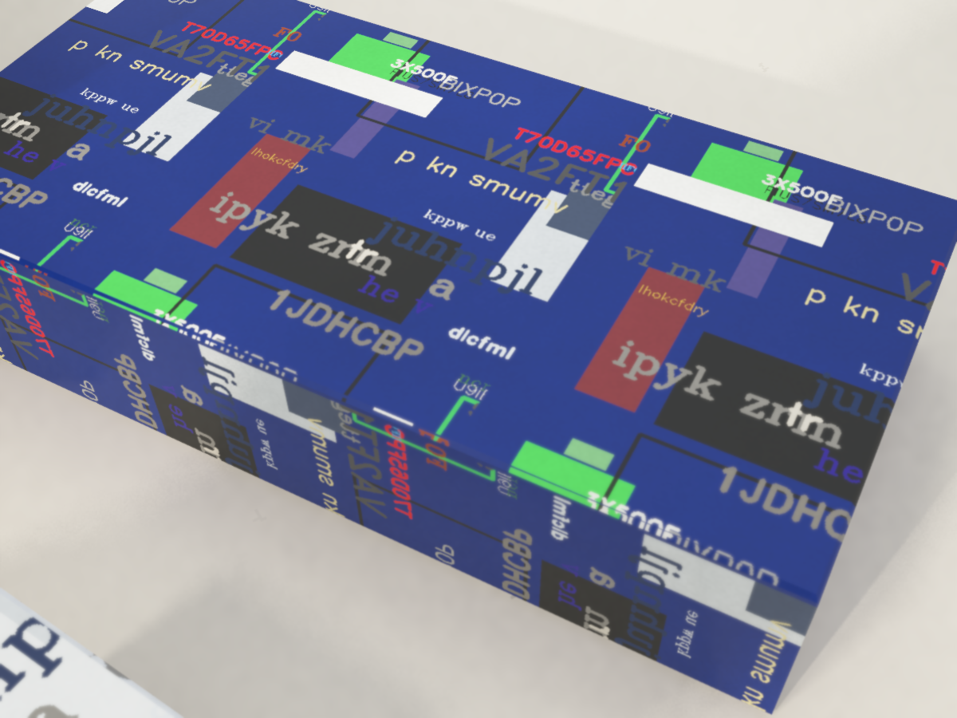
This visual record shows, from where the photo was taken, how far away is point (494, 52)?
0.307m

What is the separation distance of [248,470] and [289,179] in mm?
55

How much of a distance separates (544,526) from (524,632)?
0.088 ft

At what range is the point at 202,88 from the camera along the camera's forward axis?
0.775ft

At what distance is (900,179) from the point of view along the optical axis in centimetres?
27.2

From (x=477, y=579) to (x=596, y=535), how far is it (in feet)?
0.120

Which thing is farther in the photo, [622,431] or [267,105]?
[267,105]

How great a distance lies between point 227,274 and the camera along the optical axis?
20.2cm

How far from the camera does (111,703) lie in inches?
5.86

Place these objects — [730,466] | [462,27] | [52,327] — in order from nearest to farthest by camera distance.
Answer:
1. [730,466]
2. [52,327]
3. [462,27]

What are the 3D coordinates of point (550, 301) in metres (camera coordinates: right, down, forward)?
(0.012, -0.010, 0.196)

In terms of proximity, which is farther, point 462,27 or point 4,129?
point 462,27

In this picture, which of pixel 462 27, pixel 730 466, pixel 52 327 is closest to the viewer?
pixel 730 466

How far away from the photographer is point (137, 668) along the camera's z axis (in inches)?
7.67

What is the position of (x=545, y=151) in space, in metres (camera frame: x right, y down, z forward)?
(0.013, -0.039, 0.222)

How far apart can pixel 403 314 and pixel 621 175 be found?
0.052 metres

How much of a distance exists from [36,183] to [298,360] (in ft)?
0.227

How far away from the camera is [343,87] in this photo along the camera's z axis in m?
0.236

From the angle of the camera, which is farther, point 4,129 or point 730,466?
point 4,129

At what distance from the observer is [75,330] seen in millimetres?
213

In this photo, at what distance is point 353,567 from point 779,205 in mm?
100

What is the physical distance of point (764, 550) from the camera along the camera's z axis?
0.165 m

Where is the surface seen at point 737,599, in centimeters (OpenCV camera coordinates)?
(3.7, 3.5, 16.9)
